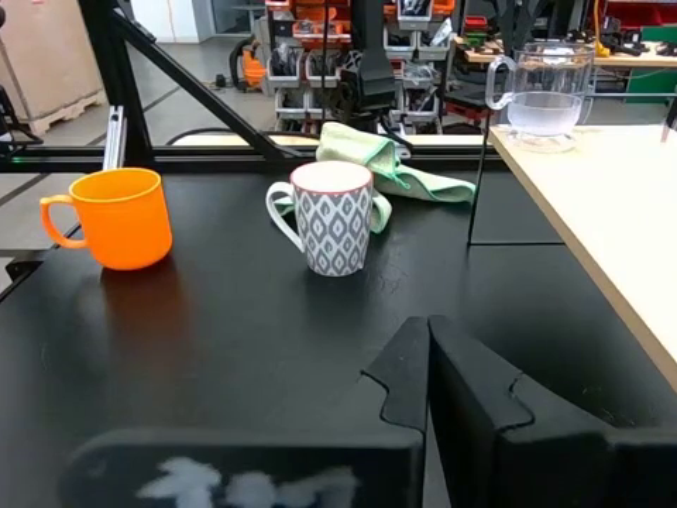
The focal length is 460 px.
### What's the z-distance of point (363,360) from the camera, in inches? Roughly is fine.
About 16 in from the camera.

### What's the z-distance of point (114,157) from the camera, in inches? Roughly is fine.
About 28 in from the camera.

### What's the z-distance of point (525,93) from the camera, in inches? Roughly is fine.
About 16 in from the camera.

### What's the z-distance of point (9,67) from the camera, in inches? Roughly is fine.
About 141 in from the camera.

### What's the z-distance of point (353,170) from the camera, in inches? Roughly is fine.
About 19 in from the camera.

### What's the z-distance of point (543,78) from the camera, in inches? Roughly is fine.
About 15 in from the camera.

